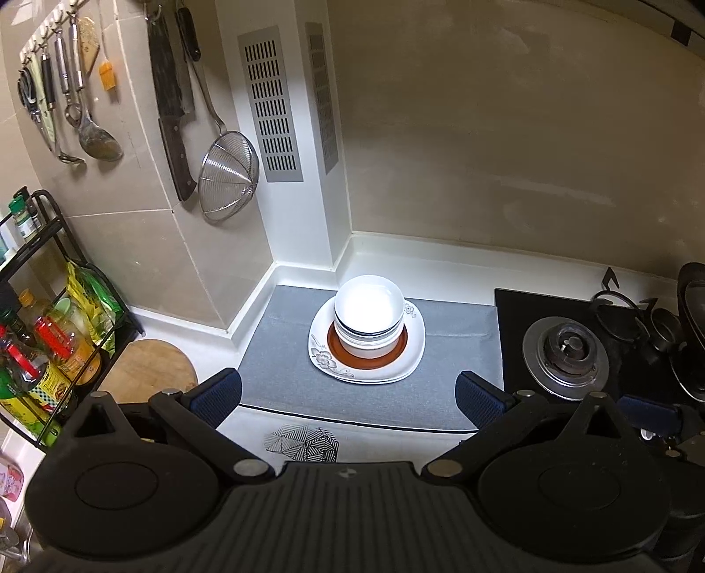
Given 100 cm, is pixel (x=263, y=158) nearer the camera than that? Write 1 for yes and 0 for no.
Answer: 1
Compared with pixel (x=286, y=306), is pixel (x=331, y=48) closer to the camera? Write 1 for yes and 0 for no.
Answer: 1
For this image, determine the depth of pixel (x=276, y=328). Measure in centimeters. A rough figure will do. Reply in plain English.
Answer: Close to 69 cm.
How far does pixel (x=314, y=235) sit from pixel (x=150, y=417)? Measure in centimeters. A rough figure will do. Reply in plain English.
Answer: I'd say 64 cm.
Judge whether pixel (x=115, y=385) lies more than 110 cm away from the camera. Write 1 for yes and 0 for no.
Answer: 0
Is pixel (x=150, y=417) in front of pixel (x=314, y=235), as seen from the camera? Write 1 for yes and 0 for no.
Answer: 1
